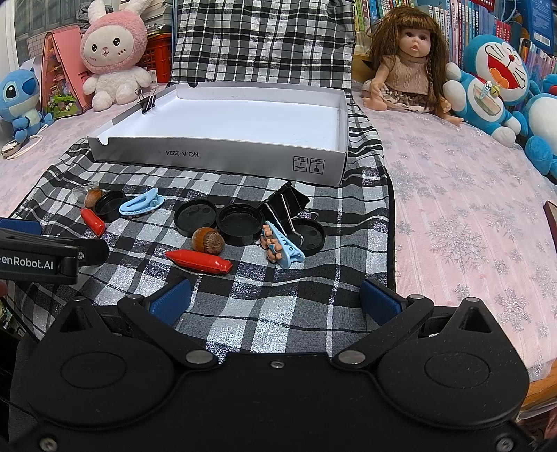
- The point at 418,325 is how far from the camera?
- 69 millimetres.
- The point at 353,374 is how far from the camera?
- 50 millimetres.
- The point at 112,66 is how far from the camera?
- 412 millimetres.
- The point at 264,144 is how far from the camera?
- 212 millimetres.
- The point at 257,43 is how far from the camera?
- 450 millimetres.
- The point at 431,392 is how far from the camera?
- 38 millimetres.
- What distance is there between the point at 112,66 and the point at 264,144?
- 484 millimetres.
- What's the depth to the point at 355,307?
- 146 millimetres.
